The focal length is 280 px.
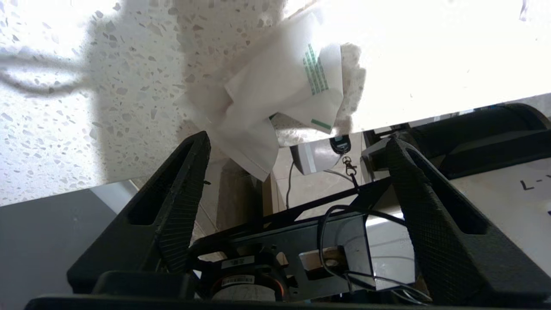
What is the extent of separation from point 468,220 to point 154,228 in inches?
3.33

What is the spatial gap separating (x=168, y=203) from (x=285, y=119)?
0.111m

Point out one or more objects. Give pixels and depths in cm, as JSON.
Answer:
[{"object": "toiletry packet", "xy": [283, 99], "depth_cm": 13.3}]

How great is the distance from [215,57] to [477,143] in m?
0.347

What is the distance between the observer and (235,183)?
1.211 m

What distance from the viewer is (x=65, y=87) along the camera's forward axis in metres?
0.151

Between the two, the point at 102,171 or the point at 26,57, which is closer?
the point at 26,57

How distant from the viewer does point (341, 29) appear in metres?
0.141

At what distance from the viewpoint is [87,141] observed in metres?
0.176

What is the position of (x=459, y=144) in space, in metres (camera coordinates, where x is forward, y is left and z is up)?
(0.355, -0.230, 0.016)

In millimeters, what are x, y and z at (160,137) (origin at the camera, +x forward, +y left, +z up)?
(178, 75, 13)

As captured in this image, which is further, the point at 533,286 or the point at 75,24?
the point at 75,24

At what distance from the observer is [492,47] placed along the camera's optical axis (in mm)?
153

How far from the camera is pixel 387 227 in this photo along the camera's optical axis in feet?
0.998

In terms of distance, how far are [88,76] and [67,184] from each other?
0.316ft

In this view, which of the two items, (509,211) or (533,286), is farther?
(509,211)

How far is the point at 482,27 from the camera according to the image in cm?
14.5

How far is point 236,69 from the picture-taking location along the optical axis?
15.1cm
